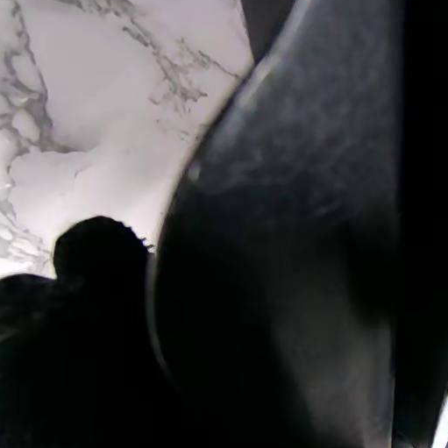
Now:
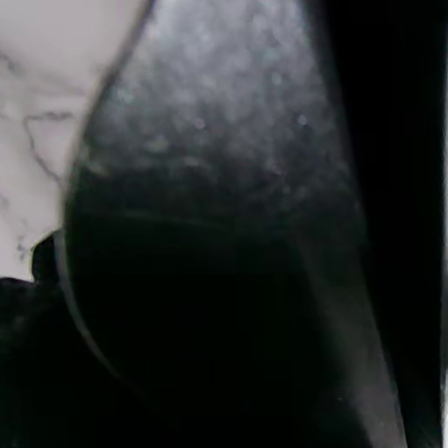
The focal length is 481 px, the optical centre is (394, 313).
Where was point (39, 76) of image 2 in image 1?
out of view
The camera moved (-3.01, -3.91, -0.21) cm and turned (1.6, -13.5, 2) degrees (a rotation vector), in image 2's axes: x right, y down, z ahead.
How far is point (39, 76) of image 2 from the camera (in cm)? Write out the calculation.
Match in image 1: out of view, so can't triangulate
Depth by eye: about 11.8 cm
